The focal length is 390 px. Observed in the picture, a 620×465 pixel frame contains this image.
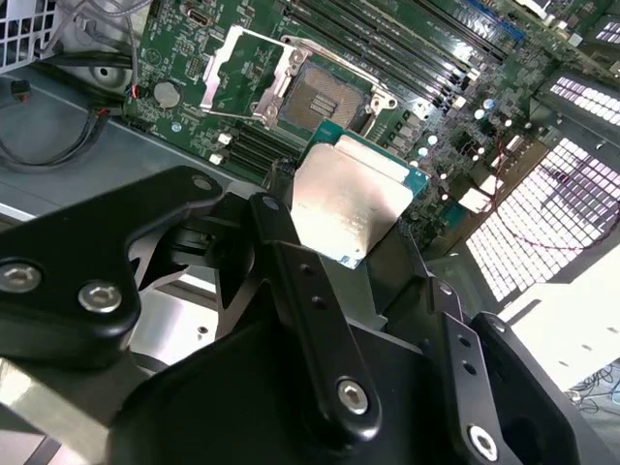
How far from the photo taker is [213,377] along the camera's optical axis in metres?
0.062

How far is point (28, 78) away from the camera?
0.977 feet

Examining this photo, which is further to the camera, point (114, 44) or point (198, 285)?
point (114, 44)

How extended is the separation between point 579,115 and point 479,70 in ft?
0.253

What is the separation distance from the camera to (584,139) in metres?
0.264

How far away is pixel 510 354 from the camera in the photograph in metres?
0.101

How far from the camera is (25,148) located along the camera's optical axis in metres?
0.239

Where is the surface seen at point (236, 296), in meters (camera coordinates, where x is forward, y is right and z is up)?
(0.100, -0.019, -0.018)

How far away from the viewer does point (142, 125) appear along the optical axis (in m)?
0.317

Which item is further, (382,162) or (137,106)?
(137,106)

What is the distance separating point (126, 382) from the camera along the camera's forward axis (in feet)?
0.201

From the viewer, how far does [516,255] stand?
28.1 cm

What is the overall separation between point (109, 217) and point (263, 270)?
3.5cm

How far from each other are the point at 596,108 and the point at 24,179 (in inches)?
14.21

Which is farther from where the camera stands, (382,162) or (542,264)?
(542,264)

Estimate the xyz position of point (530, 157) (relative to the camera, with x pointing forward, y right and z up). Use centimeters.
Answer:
(30.6, 17.8, 5.8)

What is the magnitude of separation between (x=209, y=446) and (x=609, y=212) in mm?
266

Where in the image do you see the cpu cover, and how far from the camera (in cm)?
[232,73], 29.6 cm
